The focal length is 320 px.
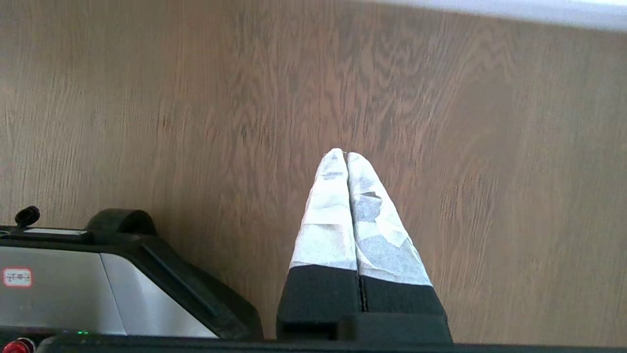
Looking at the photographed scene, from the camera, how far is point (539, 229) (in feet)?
1.957

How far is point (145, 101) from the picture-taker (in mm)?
575

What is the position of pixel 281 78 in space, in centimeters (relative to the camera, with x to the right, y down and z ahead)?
(-6.2, -17.9, 57.2)

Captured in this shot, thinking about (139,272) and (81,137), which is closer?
(139,272)

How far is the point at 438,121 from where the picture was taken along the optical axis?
579 millimetres

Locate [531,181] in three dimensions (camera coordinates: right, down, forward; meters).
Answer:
(0.405, 0.007, 0.589)

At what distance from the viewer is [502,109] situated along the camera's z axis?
57.7 centimetres

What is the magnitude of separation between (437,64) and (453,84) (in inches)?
1.80

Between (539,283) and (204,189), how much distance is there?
26.21 inches

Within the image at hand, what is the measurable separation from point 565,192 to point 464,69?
30.2 centimetres

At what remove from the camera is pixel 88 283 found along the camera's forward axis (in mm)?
358

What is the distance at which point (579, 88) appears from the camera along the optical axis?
574 millimetres

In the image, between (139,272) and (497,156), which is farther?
(497,156)

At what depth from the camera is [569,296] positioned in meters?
0.607

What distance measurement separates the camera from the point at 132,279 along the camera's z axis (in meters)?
0.355

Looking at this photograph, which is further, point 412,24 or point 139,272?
point 412,24

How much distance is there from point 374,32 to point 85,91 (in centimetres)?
53.7

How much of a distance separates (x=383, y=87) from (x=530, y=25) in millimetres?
285

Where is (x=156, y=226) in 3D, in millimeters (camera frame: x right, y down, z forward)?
(-302, 93, 594)

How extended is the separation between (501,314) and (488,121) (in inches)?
14.65

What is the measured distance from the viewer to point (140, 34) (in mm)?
566
